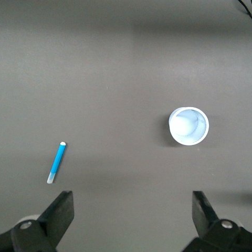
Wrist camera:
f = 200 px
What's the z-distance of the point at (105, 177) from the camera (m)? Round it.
Roughly 0.61 meters from the viewpoint.
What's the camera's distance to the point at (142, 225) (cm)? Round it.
I'd estimate 61 centimeters.
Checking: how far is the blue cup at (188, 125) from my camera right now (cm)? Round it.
55 centimeters, roughly.
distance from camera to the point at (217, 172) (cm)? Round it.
The camera is 57 centimeters from the point at (217, 172).
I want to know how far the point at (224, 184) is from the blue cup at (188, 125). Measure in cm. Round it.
Roughly 21 centimeters in a straight line.
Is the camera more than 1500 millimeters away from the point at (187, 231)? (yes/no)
No
